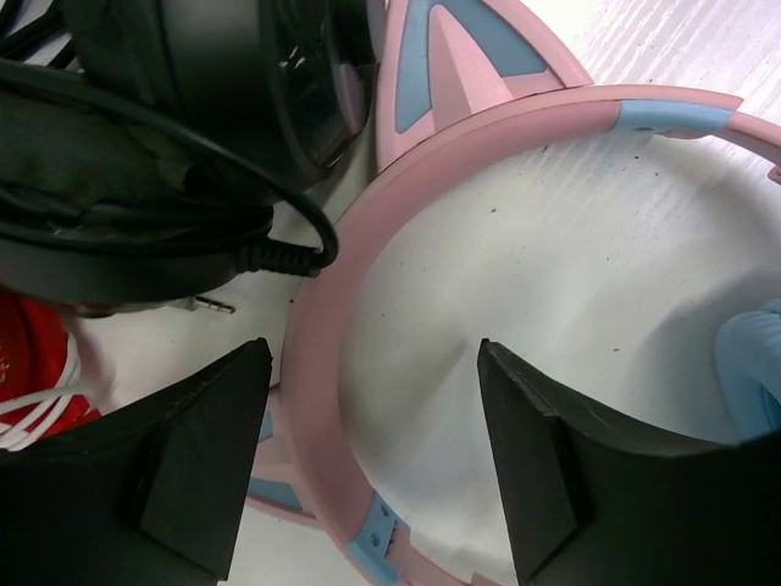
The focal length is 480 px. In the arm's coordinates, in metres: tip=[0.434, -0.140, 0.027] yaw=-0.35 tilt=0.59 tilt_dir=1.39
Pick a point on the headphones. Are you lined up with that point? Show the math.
Headphones: pixel (150, 161)
Where the gripper would land: (380, 335)
Gap right in the image ~ -0.032 m
Gap up in the image ~ 0.060 m
Image right, in the arm's axes = (cos(yaw), sin(yaw)) = (cos(-0.35), sin(-0.35)) = (0.939, -0.343)
Image up, in the arm's axes = (-sin(yaw), cos(yaw)) = (0.343, 0.939)
Move = gap right * image right + gap up * image up = -0.032 * (0.939, -0.343) + 0.060 * (0.343, 0.939) = (-0.009, 0.067) m
New position = tip + move = (0.434, -0.140) + (-0.009, 0.067) = (0.425, -0.073) m
Length of the move = sqrt((-0.009)**2 + 0.067**2) = 0.068 m
Lined up (within 0.02 m)? 0.068 >= 0.02, so no
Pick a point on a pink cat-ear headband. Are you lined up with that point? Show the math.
Pink cat-ear headband: pixel (481, 86)
Where the gripper would land: (380, 335)
Gap right in the image ~ 0.029 m
Gap up in the image ~ 0.075 m
Image right, in the arm's axes = (cos(yaw), sin(yaw)) = (cos(-0.35), sin(-0.35)) = (0.939, -0.343)
Image up, in the arm's axes = (-sin(yaw), cos(yaw)) = (0.343, 0.939)
Move = gap right * image right + gap up * image up = 0.029 * (0.939, -0.343) + 0.075 * (0.343, 0.939) = (0.053, 0.060) m
New position = tip + move = (0.434, -0.140) + (0.053, 0.060) = (0.487, -0.080) m
Length of the move = sqrt(0.053**2 + 0.060**2) = 0.080 m
Lined up (within 0.02 m)? 0.080 >= 0.02, so no
